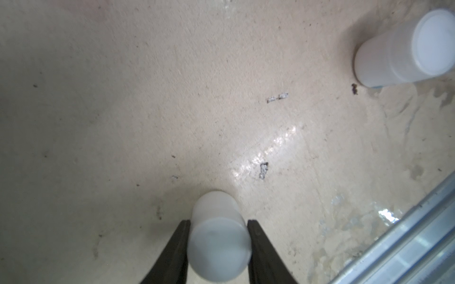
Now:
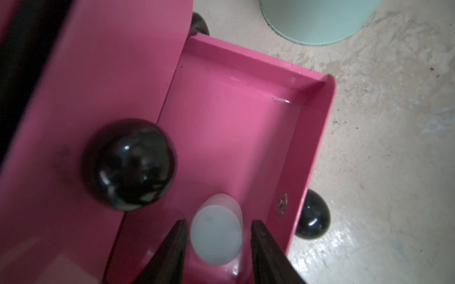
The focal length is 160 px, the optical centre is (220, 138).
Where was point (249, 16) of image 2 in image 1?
out of view
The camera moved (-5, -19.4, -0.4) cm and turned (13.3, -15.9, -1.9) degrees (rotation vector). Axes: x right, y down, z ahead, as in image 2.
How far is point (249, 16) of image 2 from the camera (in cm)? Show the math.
Match in image 1: out of view, so can't triangulate
Depth by eye ~ 15.4 cm
